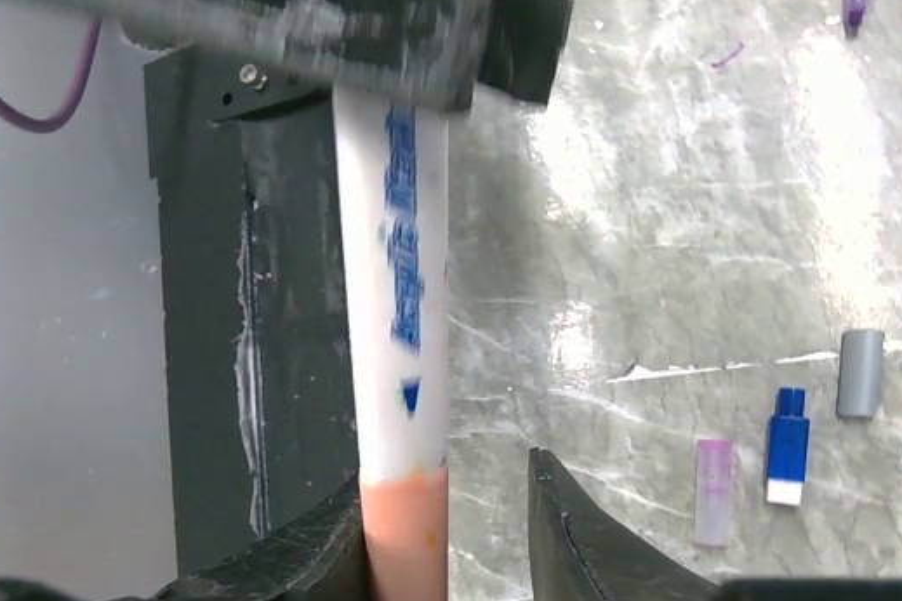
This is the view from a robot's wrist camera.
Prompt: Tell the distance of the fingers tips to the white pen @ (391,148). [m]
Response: ~0.086 m

